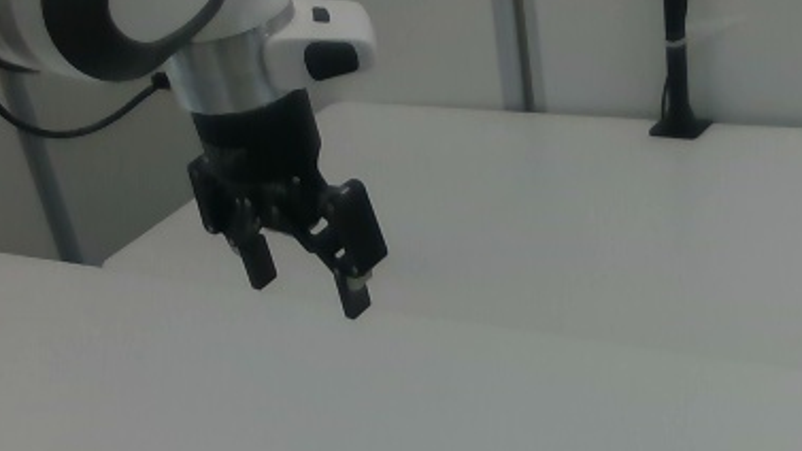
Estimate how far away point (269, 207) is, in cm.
85.9
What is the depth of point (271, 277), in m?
0.957
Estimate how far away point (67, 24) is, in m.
0.668
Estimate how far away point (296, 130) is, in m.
0.823
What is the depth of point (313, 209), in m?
0.853
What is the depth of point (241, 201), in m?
0.873
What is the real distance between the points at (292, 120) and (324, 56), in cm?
4.9
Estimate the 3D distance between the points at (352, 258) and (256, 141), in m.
0.098
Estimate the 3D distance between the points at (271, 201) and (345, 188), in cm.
6.3
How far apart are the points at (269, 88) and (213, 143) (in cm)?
5.7
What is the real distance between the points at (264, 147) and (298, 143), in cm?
2.4
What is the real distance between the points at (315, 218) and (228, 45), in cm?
14.3
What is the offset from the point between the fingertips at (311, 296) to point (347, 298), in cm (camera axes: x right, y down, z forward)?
3.1, 0.5, -4.3
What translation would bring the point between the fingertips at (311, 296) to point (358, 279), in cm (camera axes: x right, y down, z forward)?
3.9, -0.8, -4.6
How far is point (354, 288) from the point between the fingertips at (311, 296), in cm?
6.1
